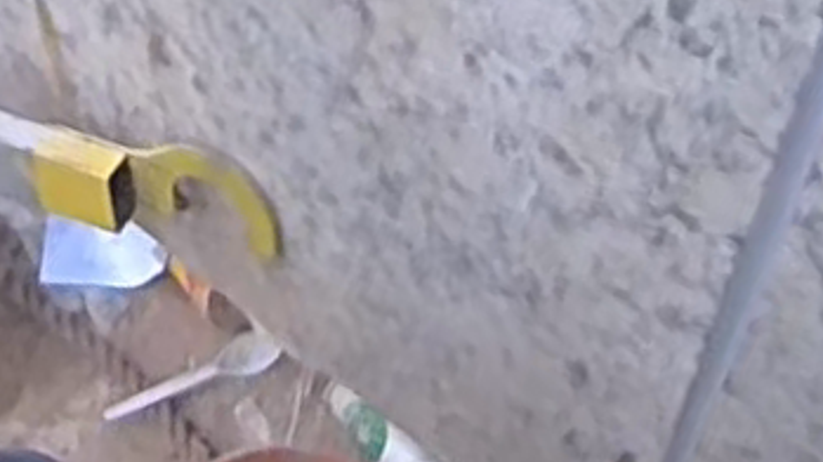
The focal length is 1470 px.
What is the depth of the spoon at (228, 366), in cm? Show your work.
Edges: (102, 412), (282, 354)
Real size across the line of sight ≈ 13.8 cm
Size in pixels = √((282 − 102)² + (412 − 354)²) = 189 px
Distance from the camera = focal length × real size / size in pixels = 1470 × 13.8 / 189 = 107.3 cm
